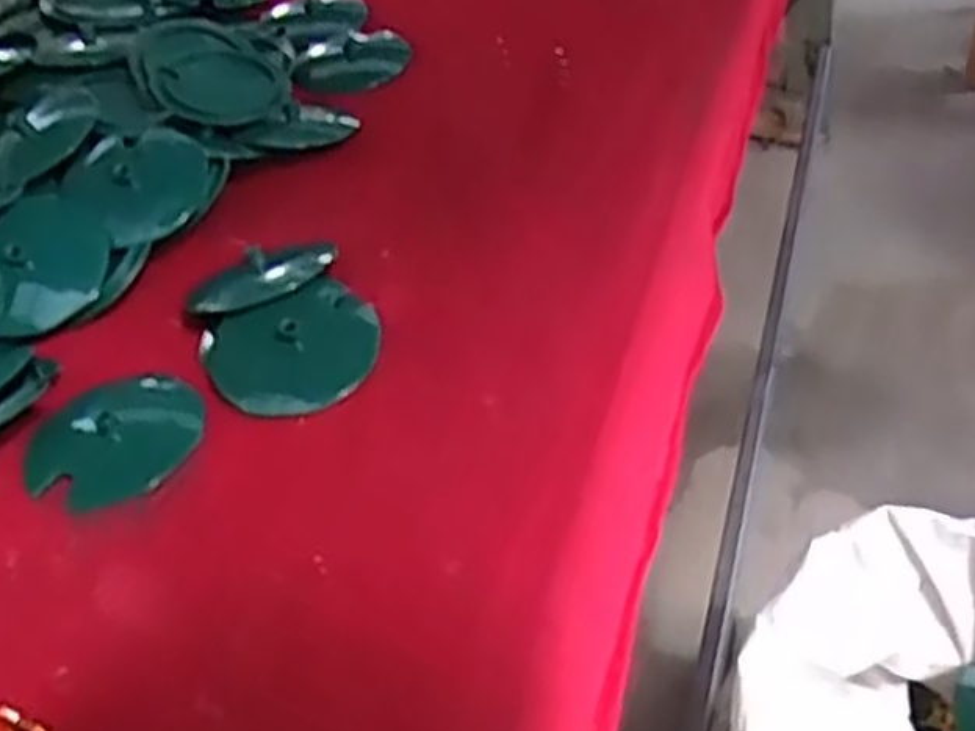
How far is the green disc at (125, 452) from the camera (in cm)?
48.1
